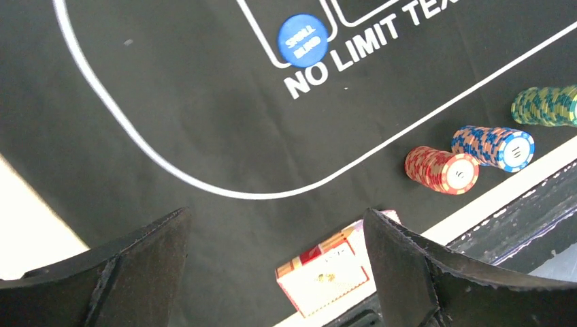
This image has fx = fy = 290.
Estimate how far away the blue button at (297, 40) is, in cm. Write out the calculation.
Real size ~ 4.9 cm
Endpoints: (277, 40), (327, 40)
Apparent size = 327 - 277 = 50 px
Depth = focal length * real size / apparent size = 290 * 4.9 / 50 = 28.4 cm
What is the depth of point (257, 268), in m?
0.336
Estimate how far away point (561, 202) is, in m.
0.386
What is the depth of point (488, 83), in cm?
33.0
